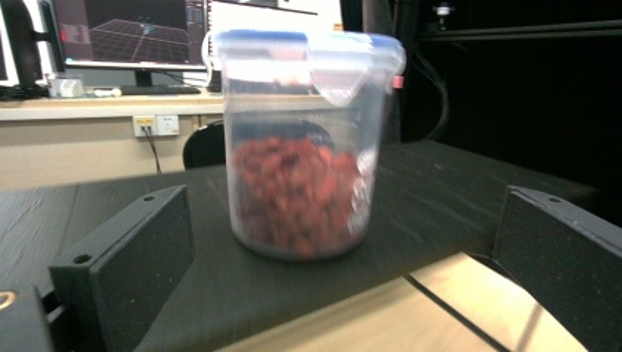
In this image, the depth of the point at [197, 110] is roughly 1.275 m.
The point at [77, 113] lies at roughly 1.098 m from the camera.
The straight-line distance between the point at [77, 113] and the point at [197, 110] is 0.402 m.
